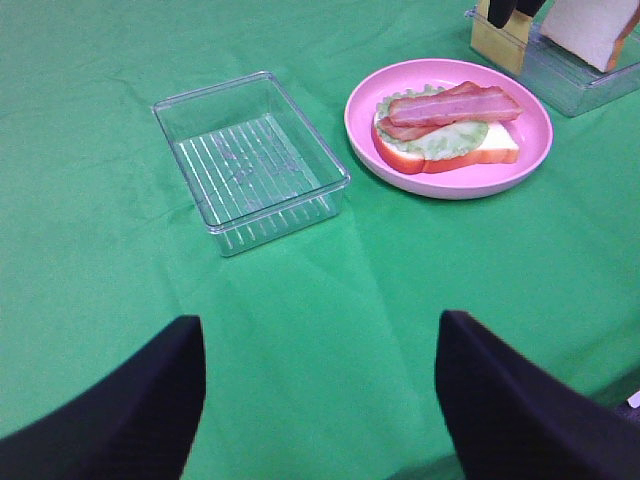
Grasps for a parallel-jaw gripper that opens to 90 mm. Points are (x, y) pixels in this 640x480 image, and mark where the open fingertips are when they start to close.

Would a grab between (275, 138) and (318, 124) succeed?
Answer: Yes

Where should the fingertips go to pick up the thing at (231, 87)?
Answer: [[279, 149], [333, 138]]

